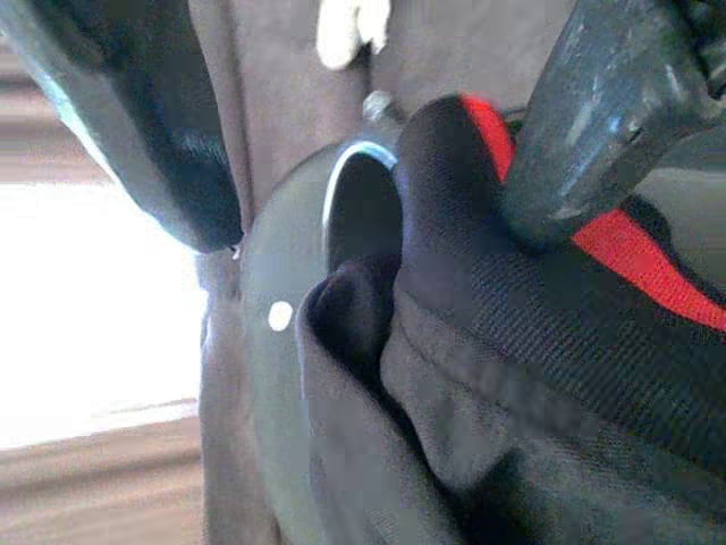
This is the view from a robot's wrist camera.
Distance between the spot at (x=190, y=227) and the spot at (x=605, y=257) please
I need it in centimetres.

8.3cm.

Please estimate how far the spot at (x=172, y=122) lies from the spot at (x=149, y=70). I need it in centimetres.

0.8cm.

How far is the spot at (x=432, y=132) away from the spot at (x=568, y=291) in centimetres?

5.5cm.

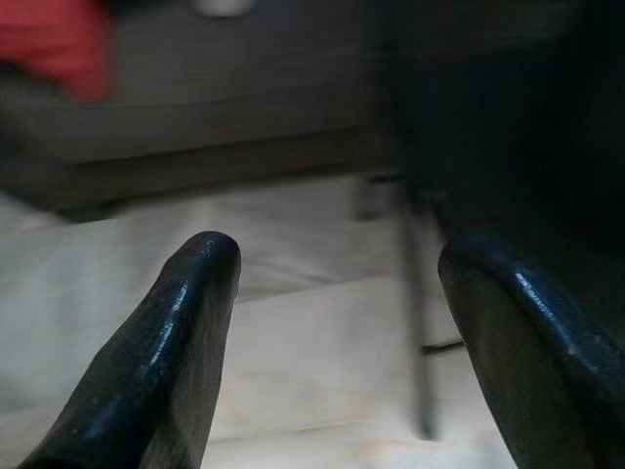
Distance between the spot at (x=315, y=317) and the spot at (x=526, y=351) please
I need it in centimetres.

71.4cm.

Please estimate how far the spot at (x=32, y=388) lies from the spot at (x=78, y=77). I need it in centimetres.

63.7cm.

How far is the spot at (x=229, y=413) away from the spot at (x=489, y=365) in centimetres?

69.1cm.

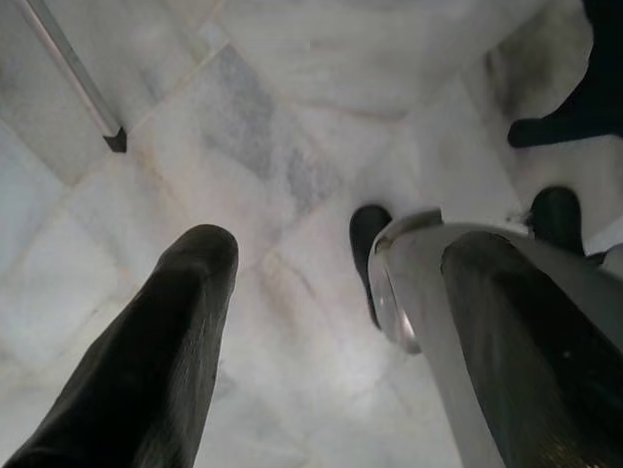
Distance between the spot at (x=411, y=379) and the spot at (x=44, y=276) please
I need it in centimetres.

60.7cm.

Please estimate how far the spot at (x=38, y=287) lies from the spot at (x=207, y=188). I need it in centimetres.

32.7cm.

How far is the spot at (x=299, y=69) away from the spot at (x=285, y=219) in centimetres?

21.3cm.

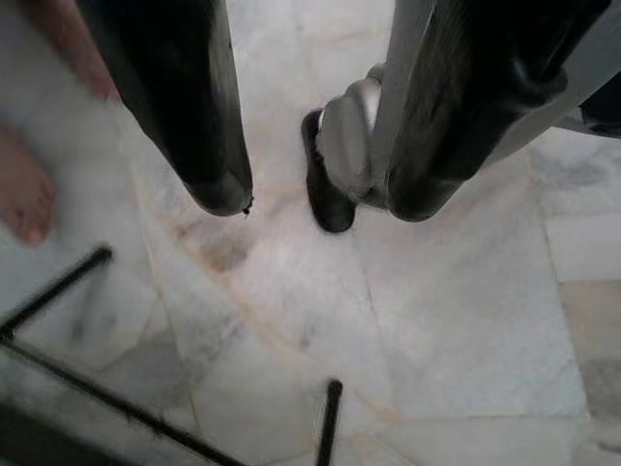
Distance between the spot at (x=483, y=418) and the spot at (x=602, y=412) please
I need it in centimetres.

20.7cm.

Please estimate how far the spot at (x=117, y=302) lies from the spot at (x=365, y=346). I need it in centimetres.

40.1cm.

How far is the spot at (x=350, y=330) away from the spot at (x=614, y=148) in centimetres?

54.8cm.

